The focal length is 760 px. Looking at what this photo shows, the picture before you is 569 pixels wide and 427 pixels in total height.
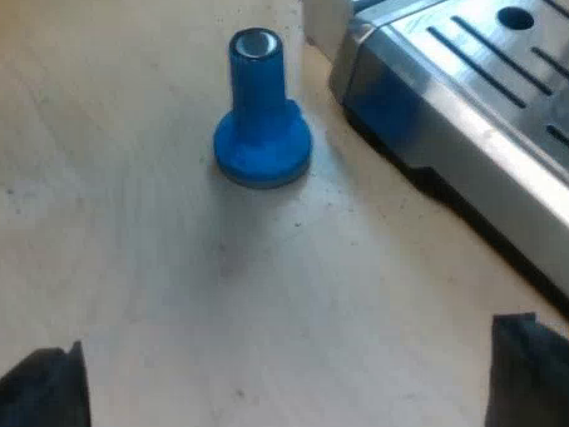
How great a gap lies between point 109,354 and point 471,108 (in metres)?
0.187

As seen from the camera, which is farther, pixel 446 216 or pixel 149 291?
pixel 446 216

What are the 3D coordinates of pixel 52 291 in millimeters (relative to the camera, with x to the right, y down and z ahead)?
(-104, 35, 340)

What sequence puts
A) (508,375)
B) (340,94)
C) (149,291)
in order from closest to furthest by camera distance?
(508,375), (149,291), (340,94)

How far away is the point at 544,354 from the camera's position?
9.8 cm

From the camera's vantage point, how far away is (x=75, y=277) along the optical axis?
34.6 centimetres

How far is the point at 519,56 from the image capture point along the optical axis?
1.164 feet

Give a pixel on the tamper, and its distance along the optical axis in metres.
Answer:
(262, 124), 0.361 metres

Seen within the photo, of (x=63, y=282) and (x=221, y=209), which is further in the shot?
(x=221, y=209)

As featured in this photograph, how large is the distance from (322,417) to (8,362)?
132 mm

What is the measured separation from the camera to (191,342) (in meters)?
0.324

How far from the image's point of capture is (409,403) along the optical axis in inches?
12.03

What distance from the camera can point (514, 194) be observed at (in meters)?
0.319

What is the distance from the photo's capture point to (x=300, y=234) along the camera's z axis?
0.361m

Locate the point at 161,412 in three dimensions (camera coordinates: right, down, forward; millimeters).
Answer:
(-49, 79, 304)

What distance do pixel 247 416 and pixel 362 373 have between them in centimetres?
5.0

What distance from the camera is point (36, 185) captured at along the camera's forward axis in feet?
1.249

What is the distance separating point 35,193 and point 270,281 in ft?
0.419
